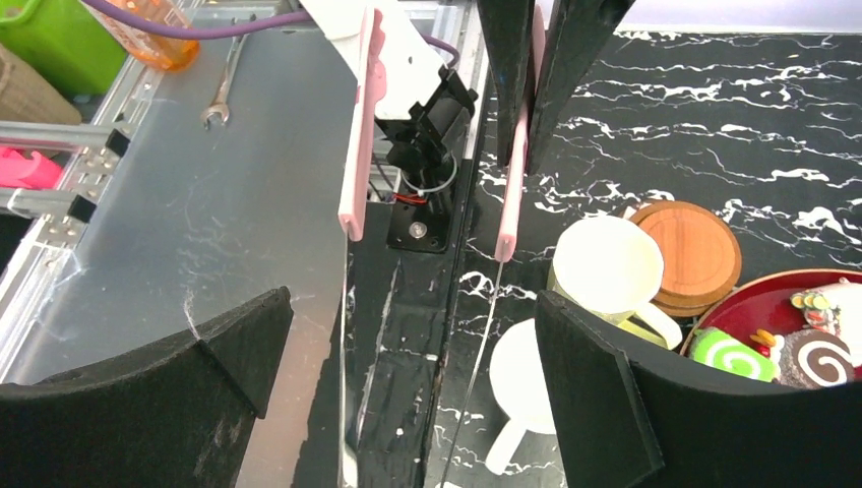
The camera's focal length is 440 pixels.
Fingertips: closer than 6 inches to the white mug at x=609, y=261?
No
